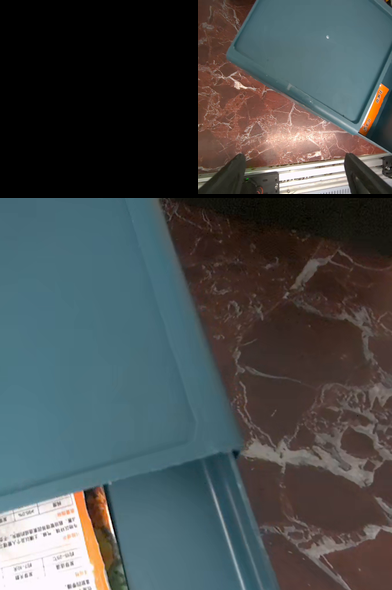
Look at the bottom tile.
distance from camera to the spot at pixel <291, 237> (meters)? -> approx. 0.444 m
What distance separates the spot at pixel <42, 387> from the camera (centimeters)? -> approx. 15.5 cm
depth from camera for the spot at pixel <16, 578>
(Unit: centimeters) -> approx. 18.3 cm
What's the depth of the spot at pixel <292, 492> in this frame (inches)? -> approx. 14.3 in
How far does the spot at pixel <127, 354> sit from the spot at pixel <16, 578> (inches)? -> approx. 5.0 in
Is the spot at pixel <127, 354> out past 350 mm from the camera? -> no
